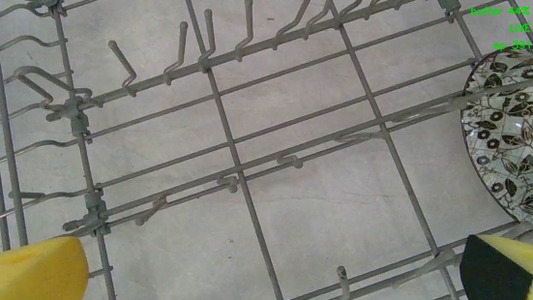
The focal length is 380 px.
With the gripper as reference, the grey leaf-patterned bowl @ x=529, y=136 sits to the right.
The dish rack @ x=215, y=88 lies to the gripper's left.
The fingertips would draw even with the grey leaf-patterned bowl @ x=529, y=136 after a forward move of 158mm.
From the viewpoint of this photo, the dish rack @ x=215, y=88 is 300mm away.
